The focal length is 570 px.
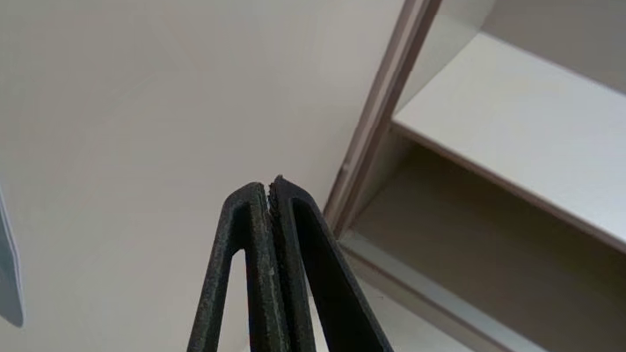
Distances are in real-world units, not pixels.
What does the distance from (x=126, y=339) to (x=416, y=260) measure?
875mm

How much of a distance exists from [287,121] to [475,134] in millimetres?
529

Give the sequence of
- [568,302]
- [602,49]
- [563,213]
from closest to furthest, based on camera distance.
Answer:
[563,213]
[602,49]
[568,302]

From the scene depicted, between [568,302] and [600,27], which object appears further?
[568,302]

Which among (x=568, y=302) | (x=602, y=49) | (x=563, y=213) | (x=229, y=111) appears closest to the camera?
(x=229, y=111)

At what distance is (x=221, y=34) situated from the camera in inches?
17.31

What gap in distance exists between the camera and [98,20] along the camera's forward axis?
1.010 feet

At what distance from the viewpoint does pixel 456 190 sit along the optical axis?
58.76 inches

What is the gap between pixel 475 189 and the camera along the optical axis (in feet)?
4.93

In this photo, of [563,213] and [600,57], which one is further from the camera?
[600,57]

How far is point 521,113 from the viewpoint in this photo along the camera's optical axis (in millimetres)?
1145

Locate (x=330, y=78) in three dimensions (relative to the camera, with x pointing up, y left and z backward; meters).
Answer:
(0.121, -0.018, -0.750)

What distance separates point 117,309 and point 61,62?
280 mm

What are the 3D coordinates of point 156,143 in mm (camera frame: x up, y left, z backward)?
(26, 120, -430)

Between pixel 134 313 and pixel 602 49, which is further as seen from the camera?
pixel 602 49

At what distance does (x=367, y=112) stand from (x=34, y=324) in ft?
2.36

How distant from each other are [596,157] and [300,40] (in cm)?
72.2

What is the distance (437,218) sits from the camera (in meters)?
1.42

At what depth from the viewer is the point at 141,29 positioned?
348 mm

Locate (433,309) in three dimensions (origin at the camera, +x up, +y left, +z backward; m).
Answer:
(-0.287, -0.253, -1.262)

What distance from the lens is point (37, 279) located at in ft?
1.20

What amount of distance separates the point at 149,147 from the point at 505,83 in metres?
0.92

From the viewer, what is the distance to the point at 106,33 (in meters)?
0.32
